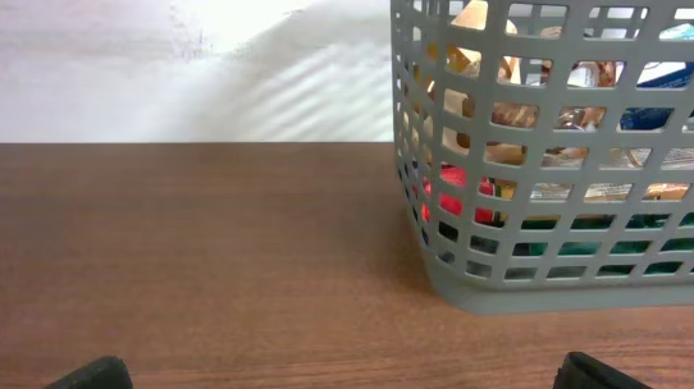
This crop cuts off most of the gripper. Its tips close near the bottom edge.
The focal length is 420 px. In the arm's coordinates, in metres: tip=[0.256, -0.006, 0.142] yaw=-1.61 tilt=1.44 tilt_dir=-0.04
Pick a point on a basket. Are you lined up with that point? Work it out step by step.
Basket: pixel (579, 104)
Where the gripper would land if it went straight down: below the image
Offset right in the image ≈ 0.112 m
Offset up in the image ≈ 0.148 m
Image right, in the arm's axes = (cos(yaw), sin(yaw)) = (cos(-1.61), sin(-1.61)) = (-0.039, -0.999)
Image up, in the arm's axes = (-sin(yaw), cos(yaw)) = (0.999, -0.039)
Move = offset right × image right + offset up × image up = 0.112 × (-0.039, -0.999) + 0.148 × (0.999, -0.039) = (0.143, -0.118) m
New position = tip + move = (0.256, -0.006) + (0.143, -0.118) = (0.399, -0.124) m
Length of the move = √(0.143² + (-0.118)²) = 0.185 m
Lined up (within 0.02 m)? 0.185 ≥ 0.02, so no
